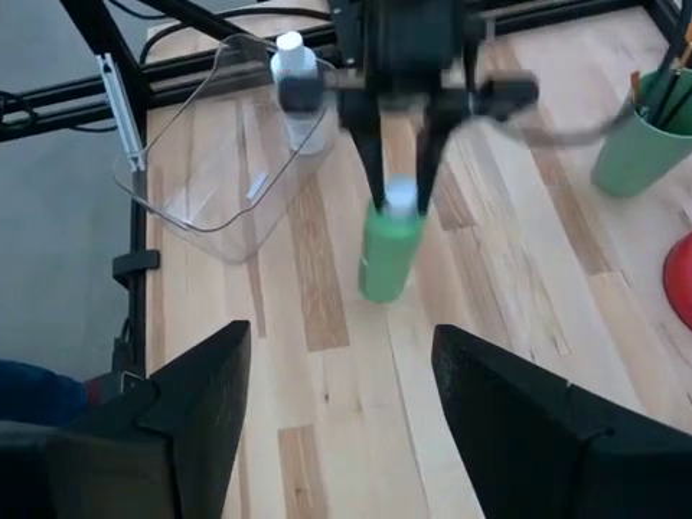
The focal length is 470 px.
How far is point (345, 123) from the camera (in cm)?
33.9
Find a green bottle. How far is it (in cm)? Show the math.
Position in the image: (394, 225)
Edges: (363, 235), (418, 244)
Span in pixels = sqrt((418 - 363)^2 + (244 - 235)^2) = 56 px
Actual span: about 4.6 cm
Depth = focal length * actual span / span in pixels = 470 * 4.6 / 56 = 38.6 cm
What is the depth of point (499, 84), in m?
0.317
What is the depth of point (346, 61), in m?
0.664
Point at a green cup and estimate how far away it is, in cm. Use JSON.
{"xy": [643, 150], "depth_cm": 45.7}
